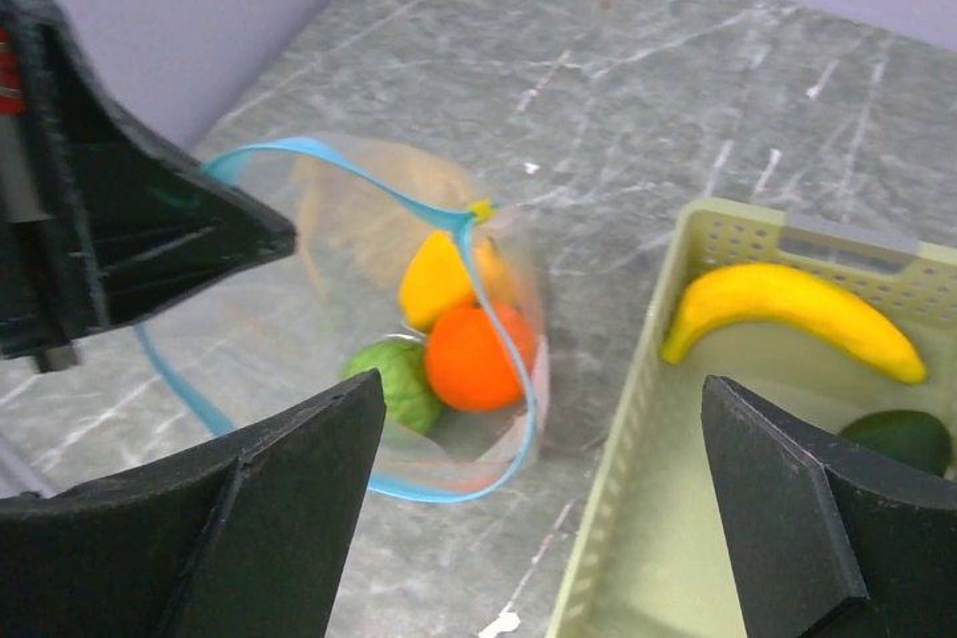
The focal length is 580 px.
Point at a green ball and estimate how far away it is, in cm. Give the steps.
Pixel: (395, 355)
Edges: (368, 347), (441, 413)
Apparent size = sqrt((441 - 368)**2 + (413 - 347)**2) = 98 px
Real size ~ 6.6 cm
Depth = focal length * real size / apparent size = 580 * 6.6 / 98 = 39.1 cm
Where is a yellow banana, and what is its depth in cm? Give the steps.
Pixel: (747, 291)
Edges: (676, 309), (898, 328)
Apparent size = sqrt((898 - 676)**2 + (328 - 309)**2) = 223 px
Real size ~ 13.5 cm
Depth = focal length * real size / apparent size = 580 * 13.5 / 223 = 35.1 cm
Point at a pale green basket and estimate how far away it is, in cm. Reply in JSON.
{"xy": [650, 581], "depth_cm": 37.4}
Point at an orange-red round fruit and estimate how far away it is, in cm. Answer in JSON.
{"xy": [469, 368], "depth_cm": 35.8}
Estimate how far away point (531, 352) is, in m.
0.370
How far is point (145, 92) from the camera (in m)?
0.535
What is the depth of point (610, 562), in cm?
38.1
